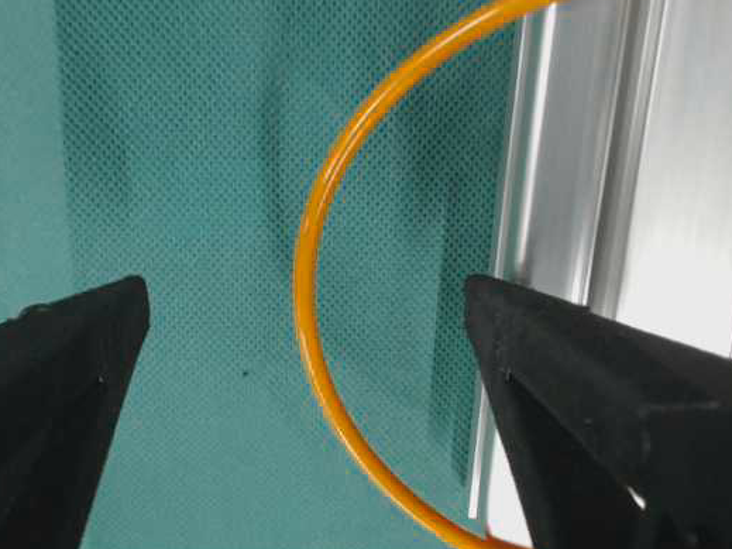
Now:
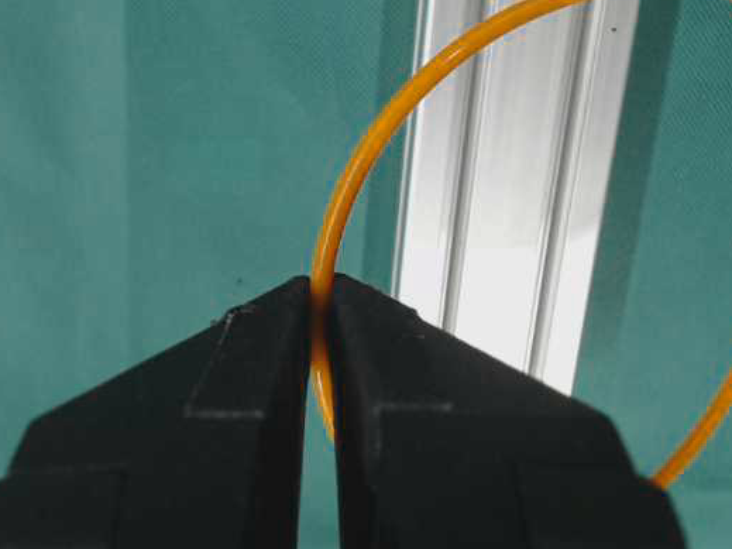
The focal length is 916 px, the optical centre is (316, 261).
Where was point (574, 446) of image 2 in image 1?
on the gripper
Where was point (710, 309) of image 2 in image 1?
out of view
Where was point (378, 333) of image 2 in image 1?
on the gripper
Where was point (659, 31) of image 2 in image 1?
out of view
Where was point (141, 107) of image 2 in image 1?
[95, 119]
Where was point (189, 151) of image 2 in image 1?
[169, 185]
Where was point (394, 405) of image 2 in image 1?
on the gripper
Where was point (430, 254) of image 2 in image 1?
hidden
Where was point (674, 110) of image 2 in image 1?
out of view
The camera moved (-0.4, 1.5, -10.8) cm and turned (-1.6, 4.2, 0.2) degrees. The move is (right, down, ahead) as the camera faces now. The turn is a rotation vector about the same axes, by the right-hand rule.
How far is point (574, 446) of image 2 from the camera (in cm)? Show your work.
In image 1: it moves with the camera, so can't triangulate
Estimated depth ≈ 8.1 cm
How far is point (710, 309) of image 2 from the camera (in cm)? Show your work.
In image 1: out of view, so can't triangulate
Estimated depth ≈ 32.5 cm
